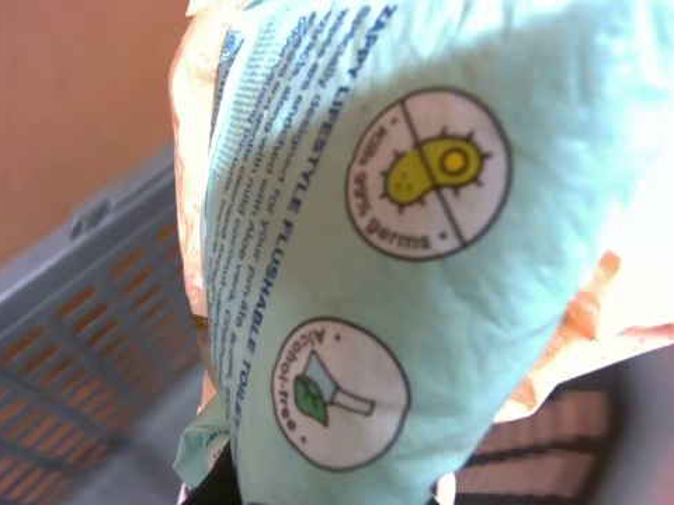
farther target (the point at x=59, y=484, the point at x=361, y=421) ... point at x=59, y=484
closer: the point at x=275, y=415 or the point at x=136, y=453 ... point at x=275, y=415
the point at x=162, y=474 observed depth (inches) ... 13.9
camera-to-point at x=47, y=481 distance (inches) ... 13.8
